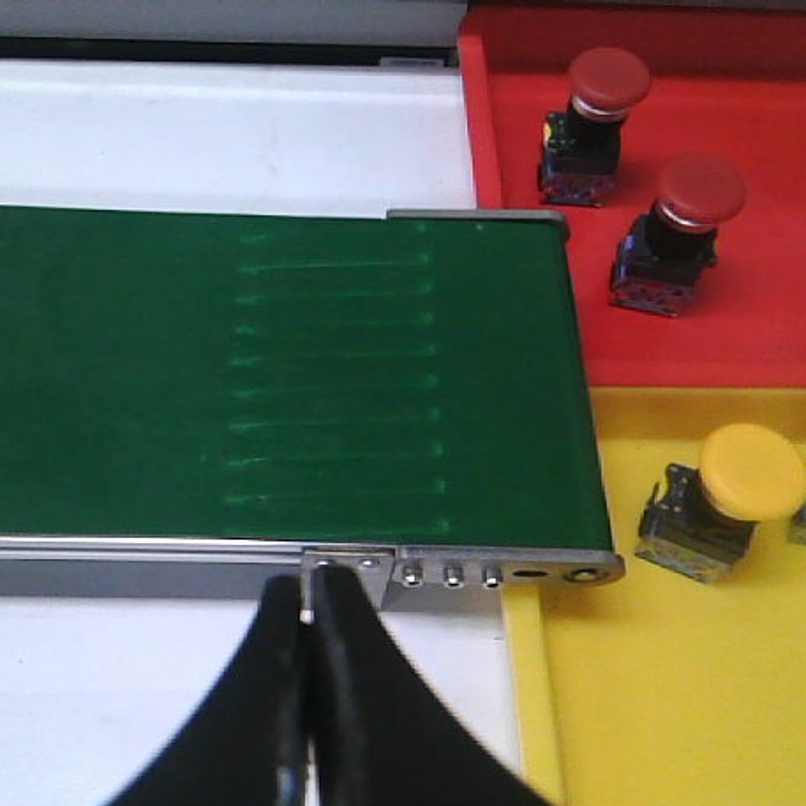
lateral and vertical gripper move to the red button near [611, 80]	14 cm to the right, 7 cm up
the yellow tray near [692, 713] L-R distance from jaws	15 cm to the right
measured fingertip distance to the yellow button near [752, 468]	24 cm
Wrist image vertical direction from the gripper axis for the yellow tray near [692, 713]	Down
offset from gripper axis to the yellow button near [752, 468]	15 cm to the right, 6 cm down
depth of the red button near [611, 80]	40 cm
